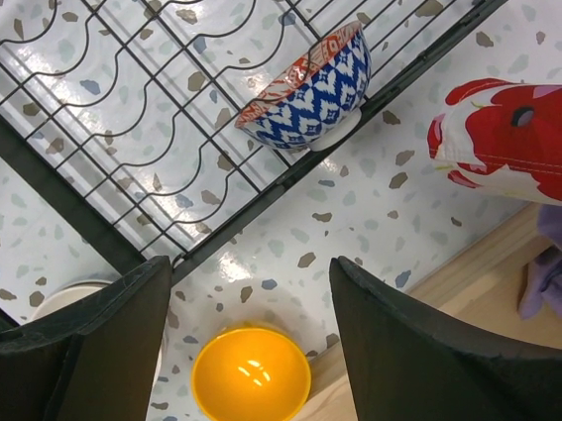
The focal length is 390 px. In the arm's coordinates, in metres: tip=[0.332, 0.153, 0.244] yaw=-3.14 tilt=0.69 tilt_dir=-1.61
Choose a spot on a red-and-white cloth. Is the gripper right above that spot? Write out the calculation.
Red-and-white cloth: pixel (503, 134)
Where the gripper would land: (243, 187)
Gap right in the image ≈ 0.120 m
Gap up in the image ≈ 0.049 m
Image right, in the arm's axes = (cos(yaw), sin(yaw)) = (cos(-3.14), sin(-3.14)) = (-1.000, -0.002)
Image up, in the arm's axes = (-sin(yaw), cos(yaw)) = (0.002, -1.000)
Move = gap right × image right + gap up × image up = 0.120 × (-1.000, -0.002) + 0.049 × (0.002, -1.000) = (-0.120, -0.049) m
Goal = tip + move = (0.332, 0.153) + (-0.120, -0.049) = (0.212, 0.104) m
Length of the move = √((-0.120)² + (-0.049)²) = 0.130 m
Lined up (within 0.02 m)? 0.130 ≥ 0.02, so no
